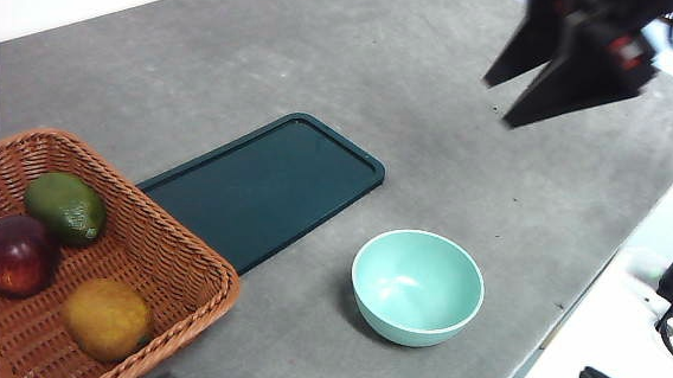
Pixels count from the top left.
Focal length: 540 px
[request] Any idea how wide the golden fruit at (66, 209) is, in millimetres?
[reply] I'd put it at 50 mm.
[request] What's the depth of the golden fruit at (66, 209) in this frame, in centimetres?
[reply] I'd estimate 47.0 cm.
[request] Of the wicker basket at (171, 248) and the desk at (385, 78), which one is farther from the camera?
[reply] The desk, by depth.
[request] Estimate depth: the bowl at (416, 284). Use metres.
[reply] 0.534 m or so.
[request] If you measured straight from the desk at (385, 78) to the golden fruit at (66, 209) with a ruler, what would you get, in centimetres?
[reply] My estimate is 49.0 cm.
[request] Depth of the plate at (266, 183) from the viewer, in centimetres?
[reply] About 61.2 cm from the camera.
